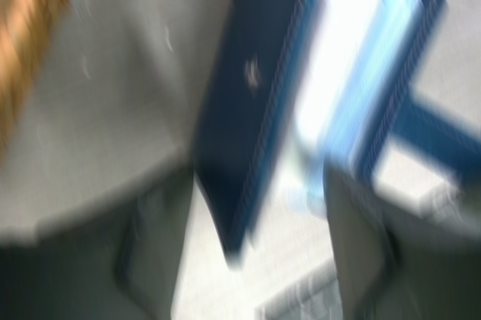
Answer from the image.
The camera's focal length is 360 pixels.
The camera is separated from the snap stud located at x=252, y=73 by 0.120 metres.
